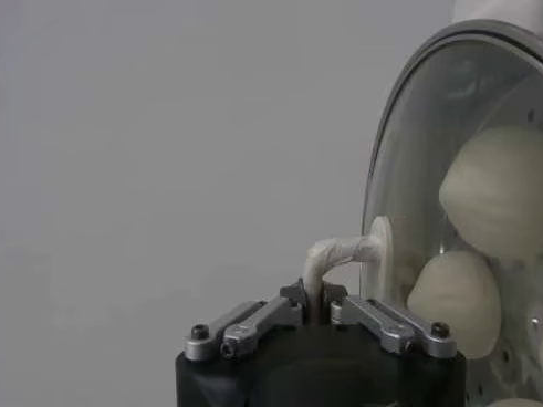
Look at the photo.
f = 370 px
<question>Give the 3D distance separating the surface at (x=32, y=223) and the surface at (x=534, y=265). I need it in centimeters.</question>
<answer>56.7</answer>
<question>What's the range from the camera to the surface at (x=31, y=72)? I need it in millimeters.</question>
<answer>495</answer>
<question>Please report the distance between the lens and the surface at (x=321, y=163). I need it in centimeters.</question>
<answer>49.8</answer>
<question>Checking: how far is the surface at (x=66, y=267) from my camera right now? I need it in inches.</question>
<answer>20.1</answer>
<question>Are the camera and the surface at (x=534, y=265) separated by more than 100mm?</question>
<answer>yes</answer>
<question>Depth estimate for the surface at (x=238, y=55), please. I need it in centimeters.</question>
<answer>49.1</answer>
